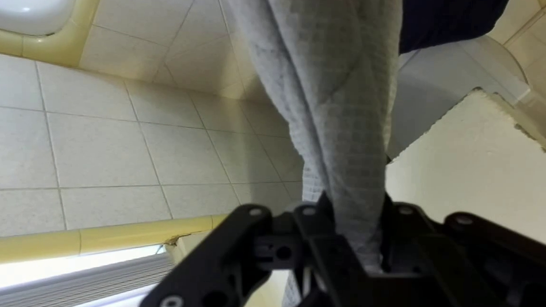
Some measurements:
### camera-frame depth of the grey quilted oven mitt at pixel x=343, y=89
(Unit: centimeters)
11 cm

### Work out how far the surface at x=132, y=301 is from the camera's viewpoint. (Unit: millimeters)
342 mm

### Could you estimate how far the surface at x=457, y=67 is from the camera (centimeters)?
68 cm

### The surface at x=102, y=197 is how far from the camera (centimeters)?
39 cm

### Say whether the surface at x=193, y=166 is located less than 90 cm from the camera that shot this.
yes

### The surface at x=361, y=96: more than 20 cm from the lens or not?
no

